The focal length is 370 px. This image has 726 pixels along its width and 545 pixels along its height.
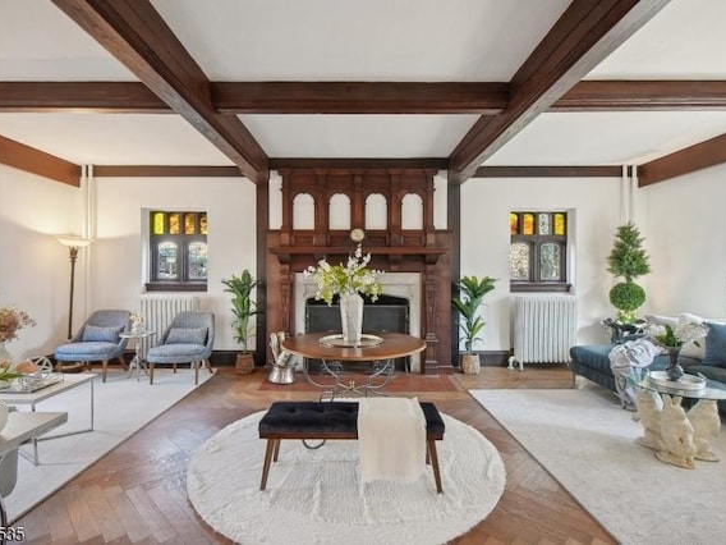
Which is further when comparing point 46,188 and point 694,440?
point 46,188

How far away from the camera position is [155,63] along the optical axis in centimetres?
220

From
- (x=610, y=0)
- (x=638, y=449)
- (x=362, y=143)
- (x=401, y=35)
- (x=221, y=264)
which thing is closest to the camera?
(x=610, y=0)

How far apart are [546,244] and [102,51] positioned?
5626 mm

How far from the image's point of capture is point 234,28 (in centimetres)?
225

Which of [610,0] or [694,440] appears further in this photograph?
[694,440]

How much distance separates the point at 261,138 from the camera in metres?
4.27

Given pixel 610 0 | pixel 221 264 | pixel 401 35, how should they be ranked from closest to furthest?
1. pixel 610 0
2. pixel 401 35
3. pixel 221 264

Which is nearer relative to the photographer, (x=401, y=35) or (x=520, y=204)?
(x=401, y=35)

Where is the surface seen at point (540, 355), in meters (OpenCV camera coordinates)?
(2.51, 1.17, 5.21)

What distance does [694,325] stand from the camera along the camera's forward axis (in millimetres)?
2814

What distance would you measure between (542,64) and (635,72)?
0.92 m

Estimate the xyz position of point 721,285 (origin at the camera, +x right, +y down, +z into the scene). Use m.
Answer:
(4.20, 0.16, 4.29)

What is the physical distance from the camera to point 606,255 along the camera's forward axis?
5344 millimetres

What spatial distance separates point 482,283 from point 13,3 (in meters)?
4.89

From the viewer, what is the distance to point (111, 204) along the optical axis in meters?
5.37

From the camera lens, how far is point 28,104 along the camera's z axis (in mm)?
2958

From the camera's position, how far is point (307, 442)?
9.49 ft

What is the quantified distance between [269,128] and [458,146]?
2247 millimetres

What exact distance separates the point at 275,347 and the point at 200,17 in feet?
11.8

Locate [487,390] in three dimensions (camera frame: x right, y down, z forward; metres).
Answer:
(1.44, 1.36, 4.23)

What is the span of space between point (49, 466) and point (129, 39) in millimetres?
2802

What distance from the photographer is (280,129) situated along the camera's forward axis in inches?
156
